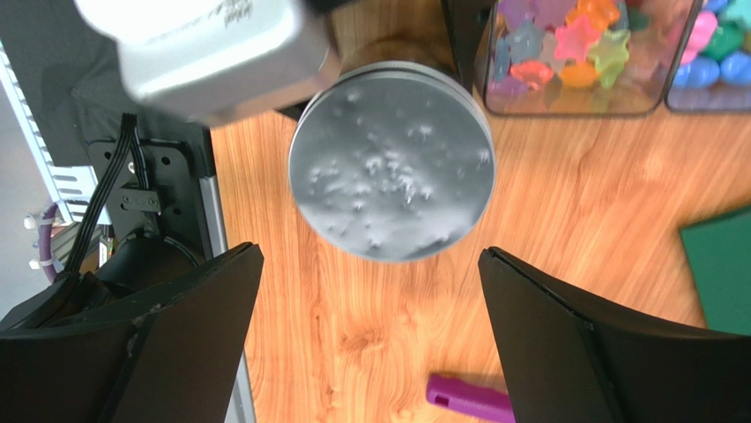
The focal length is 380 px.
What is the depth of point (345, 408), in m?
0.403
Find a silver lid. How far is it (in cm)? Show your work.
Position in the image: (392, 158)
Edges: (290, 183), (491, 143)
Span in pixels = √((491 - 290)² + (183 - 143)²) = 205 px
Actual span ≈ 8.1 cm
Distance = focal length · actual span / span in pixels = 380 · 8.1 / 205 = 15.0 cm
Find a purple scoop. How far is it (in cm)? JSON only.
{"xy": [475, 401], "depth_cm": 34.1}
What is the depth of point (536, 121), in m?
0.237
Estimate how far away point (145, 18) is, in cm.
7.1
